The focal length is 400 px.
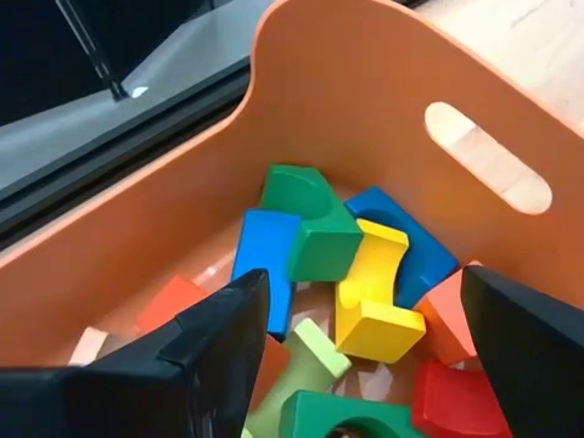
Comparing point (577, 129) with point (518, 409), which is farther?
point (577, 129)

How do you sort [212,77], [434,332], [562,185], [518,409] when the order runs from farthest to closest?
[212,77]
[434,332]
[562,185]
[518,409]

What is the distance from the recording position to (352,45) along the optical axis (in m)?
0.16

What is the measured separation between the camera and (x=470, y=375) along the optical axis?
0.17 meters

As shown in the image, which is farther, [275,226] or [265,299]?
[275,226]

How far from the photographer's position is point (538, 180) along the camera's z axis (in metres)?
0.25

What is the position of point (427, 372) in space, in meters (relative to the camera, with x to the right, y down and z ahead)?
(0.058, 0.066, 0.163)

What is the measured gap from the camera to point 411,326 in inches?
6.25

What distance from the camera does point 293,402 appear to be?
15.5 centimetres

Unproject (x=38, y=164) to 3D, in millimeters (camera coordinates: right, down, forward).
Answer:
(-738, -158, 1216)

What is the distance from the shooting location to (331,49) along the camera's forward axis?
16.2cm

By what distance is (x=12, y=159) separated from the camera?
1.23 m

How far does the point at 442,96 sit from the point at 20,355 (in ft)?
0.69

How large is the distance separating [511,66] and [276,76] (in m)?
0.22

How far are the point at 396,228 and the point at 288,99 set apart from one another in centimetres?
8.6

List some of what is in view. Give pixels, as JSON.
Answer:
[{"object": "yellow block", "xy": [370, 292]}]

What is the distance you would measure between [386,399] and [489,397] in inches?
1.93

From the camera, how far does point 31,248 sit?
152 mm
